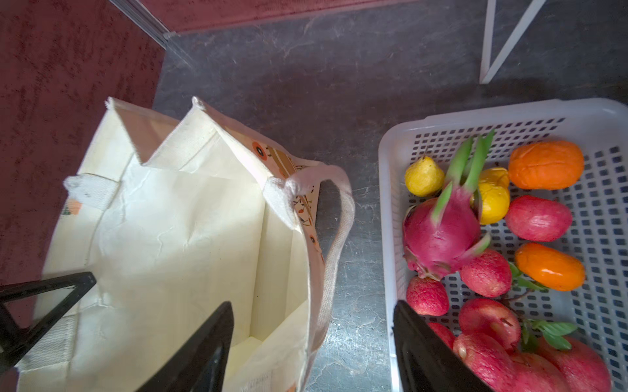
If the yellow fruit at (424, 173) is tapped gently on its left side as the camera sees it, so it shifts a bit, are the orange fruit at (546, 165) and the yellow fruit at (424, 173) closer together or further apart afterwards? Closer together
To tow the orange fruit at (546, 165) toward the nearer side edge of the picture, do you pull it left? No
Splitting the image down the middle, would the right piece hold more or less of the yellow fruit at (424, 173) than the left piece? More
